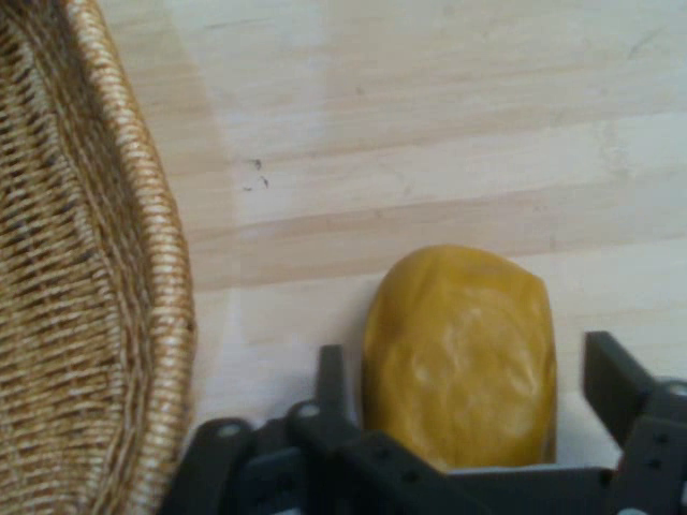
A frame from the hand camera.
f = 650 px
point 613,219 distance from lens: 23 centimeters
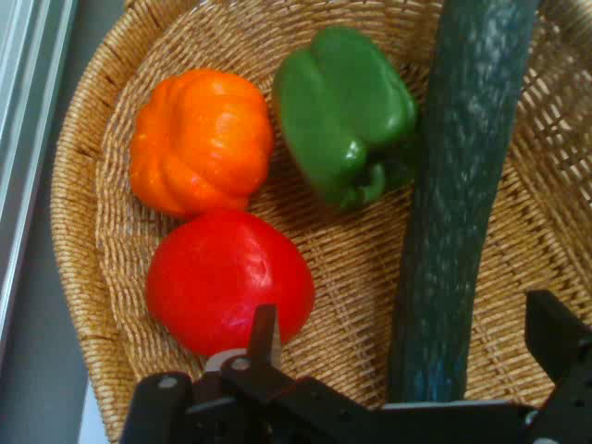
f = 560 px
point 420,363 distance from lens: 24 centimeters
